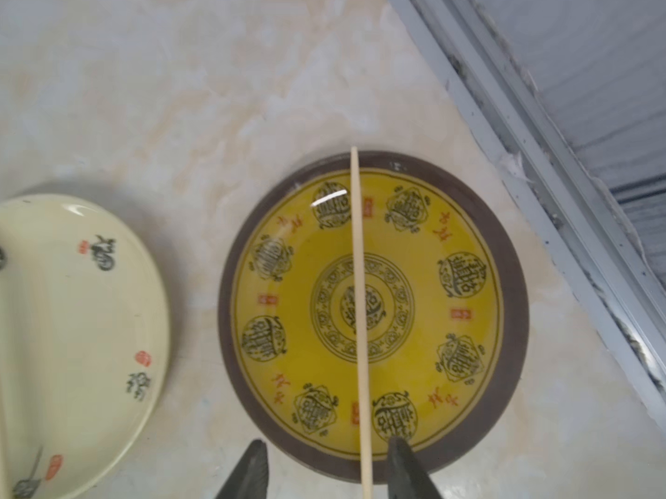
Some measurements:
Question: What is the forward (approach-axis) distance from the jaw tips to the sticks at column 357, row 285? [centimeters]
Answer: roughly 6.7cm

Question: The yellow plate at column 458, row 308: how far in front of the fingers, along the direction the hand points? [centimeters]
Answer: roughly 7.0cm

Question: The yellow plate at column 458, row 308 is the target. How far do I shift sideways and vertically to align? [centimeters]
Answer: 6.3cm right and 0.1cm up

Question: Left/right offset of the sticks at column 357, row 285 with respect to the end effector? [centimeters]
Answer: 1.2cm right

Question: Need the vertical delta between the gripper's pointing axis and the sticks at column 357, row 285 in end-effector coordinates. [centimeters]
Answer: 1.4cm up

